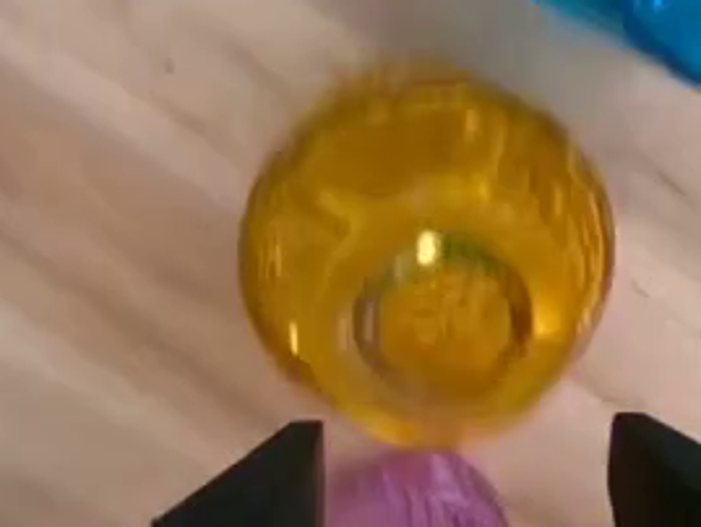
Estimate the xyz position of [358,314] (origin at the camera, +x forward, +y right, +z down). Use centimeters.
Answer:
(14.2, 0.2, 0.9)

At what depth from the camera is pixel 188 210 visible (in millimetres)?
239

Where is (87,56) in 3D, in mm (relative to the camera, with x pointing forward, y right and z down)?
(224, -67, -53)

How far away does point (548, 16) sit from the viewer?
220 millimetres

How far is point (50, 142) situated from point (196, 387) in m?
0.083

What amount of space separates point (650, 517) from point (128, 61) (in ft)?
0.593

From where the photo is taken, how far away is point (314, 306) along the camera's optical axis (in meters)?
0.145

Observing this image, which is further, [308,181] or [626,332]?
[626,332]

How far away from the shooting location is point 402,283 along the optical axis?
14.1cm

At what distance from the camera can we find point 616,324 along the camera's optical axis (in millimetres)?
254

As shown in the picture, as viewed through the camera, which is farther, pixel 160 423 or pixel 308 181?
pixel 160 423

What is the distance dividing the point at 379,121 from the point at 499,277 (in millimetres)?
34

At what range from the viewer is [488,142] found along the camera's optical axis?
0.476 ft

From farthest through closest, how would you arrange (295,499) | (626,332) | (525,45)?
(626,332), (525,45), (295,499)

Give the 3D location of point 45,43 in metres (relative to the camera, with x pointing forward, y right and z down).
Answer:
(0.222, -0.077, -0.056)

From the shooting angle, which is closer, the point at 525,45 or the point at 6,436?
the point at 525,45

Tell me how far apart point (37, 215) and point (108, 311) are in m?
0.034

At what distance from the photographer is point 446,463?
0.873 feet

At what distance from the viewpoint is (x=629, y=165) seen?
23.6 cm

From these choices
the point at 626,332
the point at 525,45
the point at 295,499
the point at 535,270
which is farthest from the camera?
the point at 626,332

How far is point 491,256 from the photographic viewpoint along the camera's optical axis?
139mm

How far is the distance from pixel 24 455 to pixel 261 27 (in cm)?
15.3
